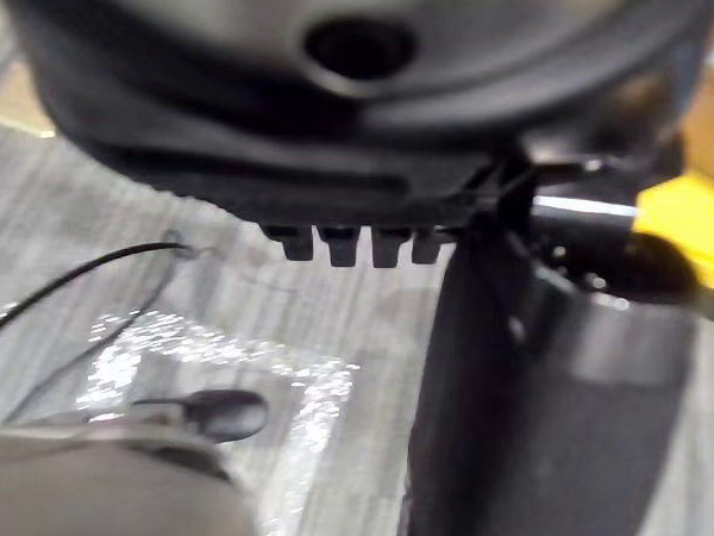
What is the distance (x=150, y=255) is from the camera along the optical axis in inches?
24.20

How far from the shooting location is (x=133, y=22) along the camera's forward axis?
0.138 feet

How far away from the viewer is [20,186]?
0.599 metres

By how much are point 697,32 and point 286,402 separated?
0.640 m

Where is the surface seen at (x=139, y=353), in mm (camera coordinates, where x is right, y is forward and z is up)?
(-346, 574, -136)

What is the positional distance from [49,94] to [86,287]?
661 millimetres

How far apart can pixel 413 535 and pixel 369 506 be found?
642mm

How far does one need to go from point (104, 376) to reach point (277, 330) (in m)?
0.267

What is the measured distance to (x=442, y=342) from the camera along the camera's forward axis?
0.210 ft

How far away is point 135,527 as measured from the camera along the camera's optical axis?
0.147m

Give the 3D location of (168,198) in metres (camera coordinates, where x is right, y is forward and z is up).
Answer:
(-0.330, 0.644, 0.121)

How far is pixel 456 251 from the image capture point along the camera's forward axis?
65mm

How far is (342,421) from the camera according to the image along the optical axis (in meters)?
0.614

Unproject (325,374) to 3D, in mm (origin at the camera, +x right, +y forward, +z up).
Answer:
(-56, 627, -191)

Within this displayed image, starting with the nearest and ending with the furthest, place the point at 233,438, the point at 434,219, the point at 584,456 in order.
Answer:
the point at 584,456 → the point at 434,219 → the point at 233,438

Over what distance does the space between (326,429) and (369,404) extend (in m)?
0.086

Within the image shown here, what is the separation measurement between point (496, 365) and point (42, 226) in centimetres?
75.8

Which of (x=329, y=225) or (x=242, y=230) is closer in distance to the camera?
(x=329, y=225)

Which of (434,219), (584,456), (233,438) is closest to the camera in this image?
(584,456)

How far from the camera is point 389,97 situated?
4.7 cm

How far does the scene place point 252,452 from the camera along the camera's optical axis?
1.877ft

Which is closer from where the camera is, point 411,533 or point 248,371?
point 411,533
